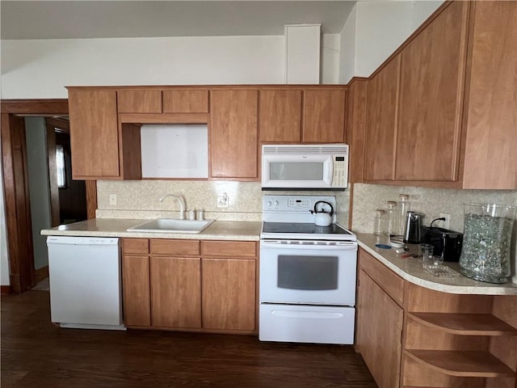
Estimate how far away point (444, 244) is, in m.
1.483
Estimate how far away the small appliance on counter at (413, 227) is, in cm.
183.1
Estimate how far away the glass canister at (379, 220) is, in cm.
219.5
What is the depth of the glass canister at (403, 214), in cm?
212.9
